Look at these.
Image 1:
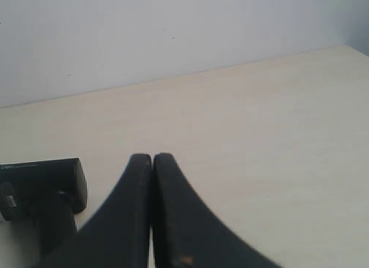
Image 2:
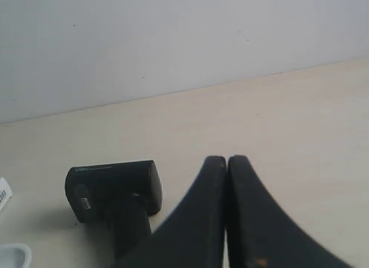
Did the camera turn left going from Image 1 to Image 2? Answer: yes
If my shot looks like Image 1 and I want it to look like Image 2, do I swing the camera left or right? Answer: left
